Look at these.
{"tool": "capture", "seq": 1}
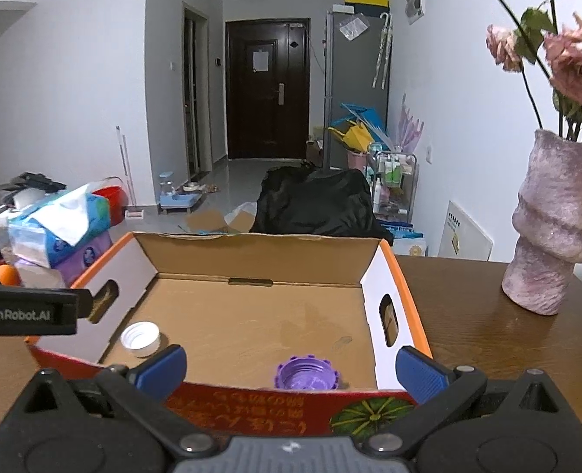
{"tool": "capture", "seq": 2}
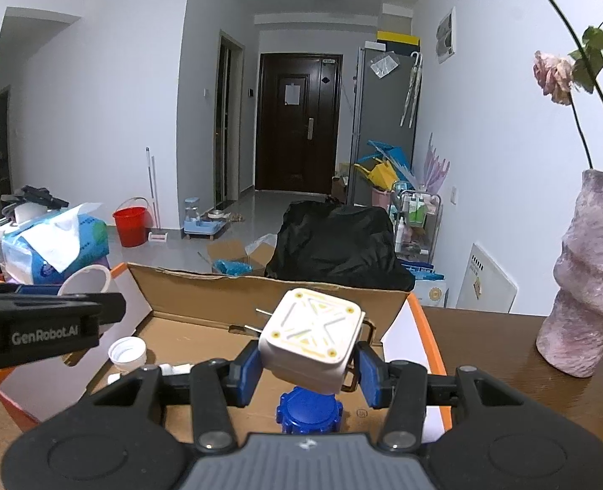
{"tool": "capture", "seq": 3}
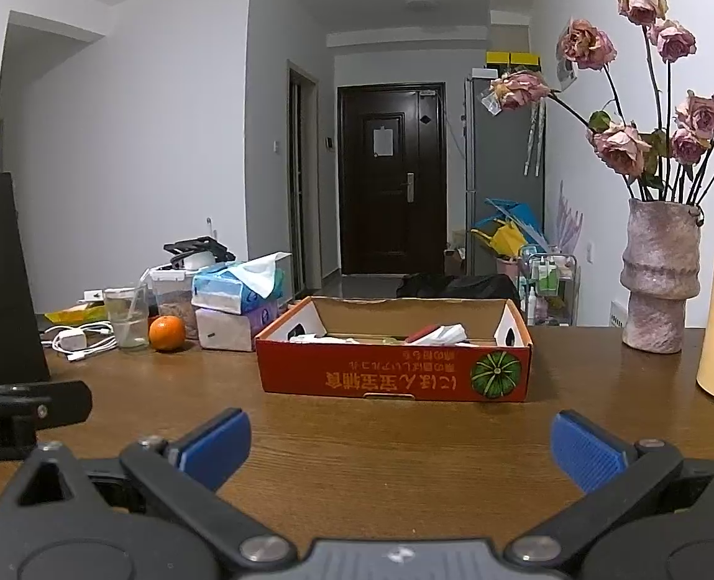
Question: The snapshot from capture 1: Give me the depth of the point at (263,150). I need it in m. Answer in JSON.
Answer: {"result_m": 4.57}

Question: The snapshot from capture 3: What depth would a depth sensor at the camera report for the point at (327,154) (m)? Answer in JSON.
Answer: {"result_m": 4.65}

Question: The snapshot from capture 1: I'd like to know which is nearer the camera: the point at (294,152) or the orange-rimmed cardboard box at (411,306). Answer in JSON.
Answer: {"result": "orange-rimmed cardboard box at (411,306)"}

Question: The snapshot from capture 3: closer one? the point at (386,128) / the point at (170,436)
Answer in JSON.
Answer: {"result": "point at (170,436)"}

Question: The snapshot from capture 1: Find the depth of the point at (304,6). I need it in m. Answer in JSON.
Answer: {"result_m": 3.61}

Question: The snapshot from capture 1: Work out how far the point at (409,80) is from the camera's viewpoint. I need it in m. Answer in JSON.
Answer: {"result_m": 1.91}

